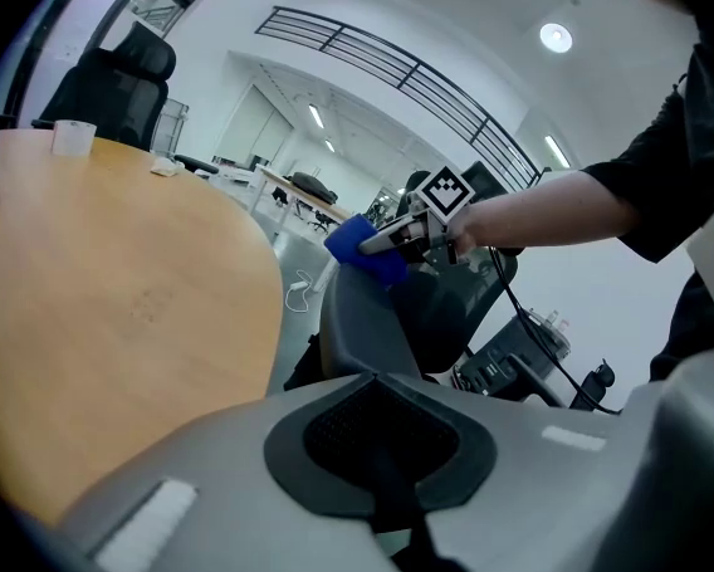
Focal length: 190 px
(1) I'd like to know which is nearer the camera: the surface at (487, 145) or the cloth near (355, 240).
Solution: The cloth near (355, 240)
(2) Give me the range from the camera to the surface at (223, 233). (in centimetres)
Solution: 29.6 cm
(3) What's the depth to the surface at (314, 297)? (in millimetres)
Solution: 1784 mm
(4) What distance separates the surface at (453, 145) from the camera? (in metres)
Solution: 2.418 m
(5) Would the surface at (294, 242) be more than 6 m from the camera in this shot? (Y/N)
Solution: N
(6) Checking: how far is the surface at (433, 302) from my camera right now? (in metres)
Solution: 0.558 m
